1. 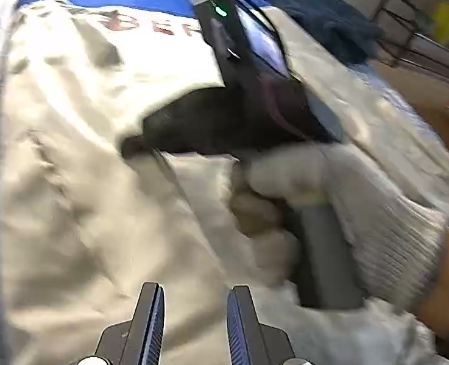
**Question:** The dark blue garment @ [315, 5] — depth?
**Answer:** 0.676 m.

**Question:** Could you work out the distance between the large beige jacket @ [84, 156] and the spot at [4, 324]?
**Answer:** 0.140 m.

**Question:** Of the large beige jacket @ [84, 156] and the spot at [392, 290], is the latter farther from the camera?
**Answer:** No.

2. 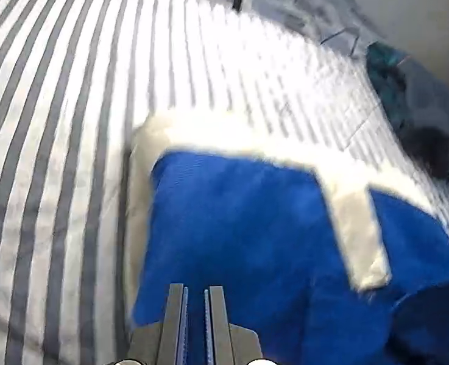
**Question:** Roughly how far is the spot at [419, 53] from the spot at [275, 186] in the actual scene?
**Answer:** 2.186 m.

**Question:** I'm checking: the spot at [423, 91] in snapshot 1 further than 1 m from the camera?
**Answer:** Yes.

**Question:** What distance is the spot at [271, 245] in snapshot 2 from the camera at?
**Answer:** 0.224 m.

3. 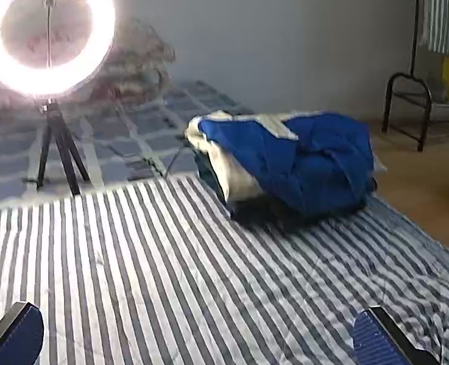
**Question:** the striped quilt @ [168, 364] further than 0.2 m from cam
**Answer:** Yes.

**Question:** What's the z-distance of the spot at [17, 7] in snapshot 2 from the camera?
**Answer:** 0.325 m.

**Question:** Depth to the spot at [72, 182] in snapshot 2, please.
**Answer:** 0.241 m.

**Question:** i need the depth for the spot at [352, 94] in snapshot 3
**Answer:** 2.179 m.

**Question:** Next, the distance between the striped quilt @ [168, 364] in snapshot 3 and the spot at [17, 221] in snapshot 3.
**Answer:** 0.418 m.

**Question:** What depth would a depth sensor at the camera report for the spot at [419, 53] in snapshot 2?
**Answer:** 1.935 m.

